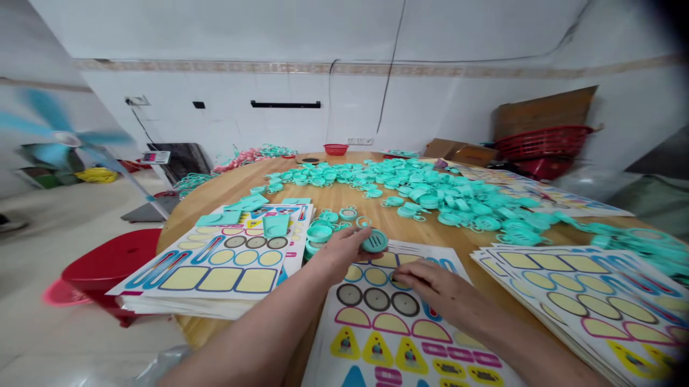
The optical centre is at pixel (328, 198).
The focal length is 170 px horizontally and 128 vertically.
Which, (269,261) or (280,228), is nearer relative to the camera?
(269,261)

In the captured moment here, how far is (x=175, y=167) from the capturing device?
164.7 centimetres

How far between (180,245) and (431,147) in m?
1.906

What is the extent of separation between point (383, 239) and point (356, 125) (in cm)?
154.2

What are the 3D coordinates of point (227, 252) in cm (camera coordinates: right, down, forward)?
(-17.3, 12.3, 28.8)

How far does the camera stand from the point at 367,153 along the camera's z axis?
1.153 m

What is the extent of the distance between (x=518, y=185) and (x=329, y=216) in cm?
82.6

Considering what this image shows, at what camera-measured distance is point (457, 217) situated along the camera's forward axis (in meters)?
0.434

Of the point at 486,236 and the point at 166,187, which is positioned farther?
the point at 166,187

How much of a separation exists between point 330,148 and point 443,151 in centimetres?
94.6

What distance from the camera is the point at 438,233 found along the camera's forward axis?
0.385 metres

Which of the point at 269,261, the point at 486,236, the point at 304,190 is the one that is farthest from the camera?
the point at 304,190

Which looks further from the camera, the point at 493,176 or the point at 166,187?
the point at 166,187

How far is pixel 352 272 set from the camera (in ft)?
0.915

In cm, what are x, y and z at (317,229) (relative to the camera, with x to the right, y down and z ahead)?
(-2.3, 8.1, 32.9)

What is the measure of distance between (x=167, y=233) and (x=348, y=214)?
0.413 meters

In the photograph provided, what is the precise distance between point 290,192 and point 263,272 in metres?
0.364

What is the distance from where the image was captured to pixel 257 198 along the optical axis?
511 mm

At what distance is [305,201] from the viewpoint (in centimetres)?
50.1

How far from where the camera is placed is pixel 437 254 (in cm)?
32.2

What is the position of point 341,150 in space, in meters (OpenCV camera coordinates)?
(0.083, -0.414, 1.099)

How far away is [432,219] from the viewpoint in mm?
433

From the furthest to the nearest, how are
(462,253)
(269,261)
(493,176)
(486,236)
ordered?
(493,176) > (486,236) > (462,253) > (269,261)
